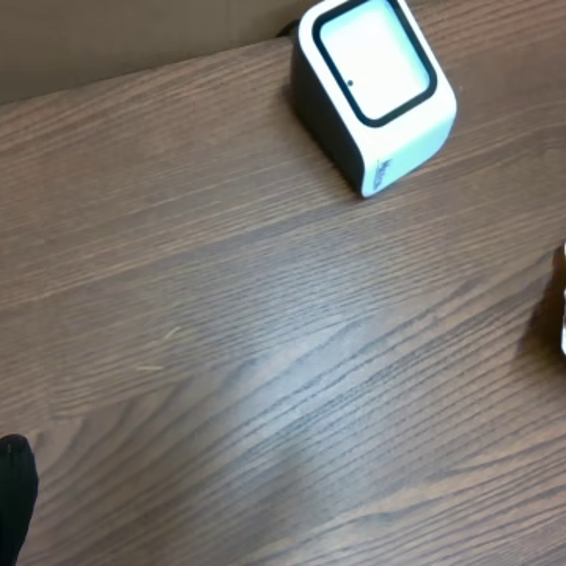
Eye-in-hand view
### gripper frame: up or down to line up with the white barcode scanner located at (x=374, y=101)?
Move up.

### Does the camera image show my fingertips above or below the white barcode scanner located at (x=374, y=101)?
The fingertips appear below the white barcode scanner located at (x=374, y=101) in the camera image.

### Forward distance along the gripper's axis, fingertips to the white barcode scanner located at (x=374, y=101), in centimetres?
30.1 centimetres.

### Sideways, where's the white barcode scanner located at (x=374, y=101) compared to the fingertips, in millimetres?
About 53 millimetres to the right.

